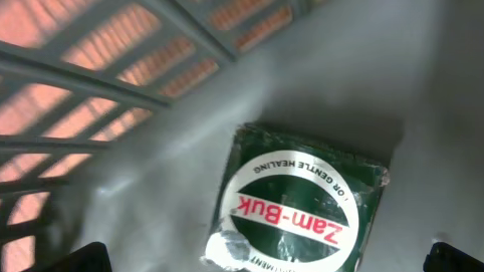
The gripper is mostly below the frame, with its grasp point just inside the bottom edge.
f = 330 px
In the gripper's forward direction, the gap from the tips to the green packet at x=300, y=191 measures 4 centimetres.
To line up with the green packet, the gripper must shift right.
